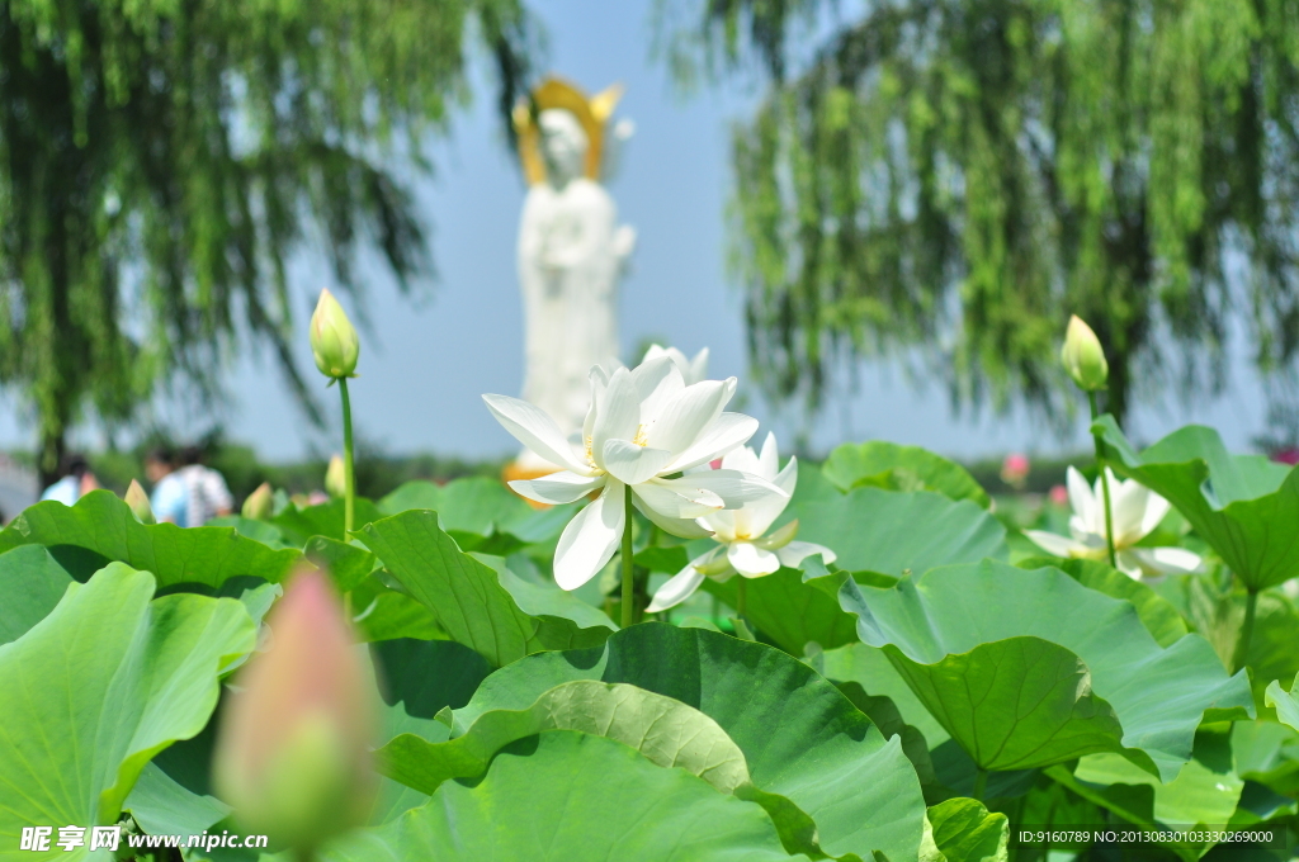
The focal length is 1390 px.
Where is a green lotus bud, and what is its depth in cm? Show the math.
Pixel: (300, 725)
Opposite edges: (288, 846), (315, 573)
Size in the image = √((315 - 288)² + (846 - 573)²) = 274 px
Physical size ≈ 10.9 cm
Distance from the camera = focal length · physical size / size in the image = 1390 · 10.9 / 274 = 55.3 cm
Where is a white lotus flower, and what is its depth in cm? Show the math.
Pixel: (634, 456)
Opposite edges: (509, 486), (756, 426)
Size in the image = √((756 - 509)² + (486 - 426)²) = 254 px
Physical size ≈ 19.1 cm
Distance from the camera = focal length · physical size / size in the image = 1390 · 19.1 / 254 = 104.5 cm
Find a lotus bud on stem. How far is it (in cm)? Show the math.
Pixel: (1091, 382)
Opposite edges: (1076, 315), (1118, 567)
Size in the image = √((1118 - 1076)² + (567 - 315)²) = 255 px
Physical size ≈ 27.9 cm
Distance from the camera = focal length · physical size / size in the image = 1390 · 27.9 / 255 = 152.1 cm
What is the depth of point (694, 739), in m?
0.889
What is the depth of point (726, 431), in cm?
105.1
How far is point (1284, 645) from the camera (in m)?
1.427
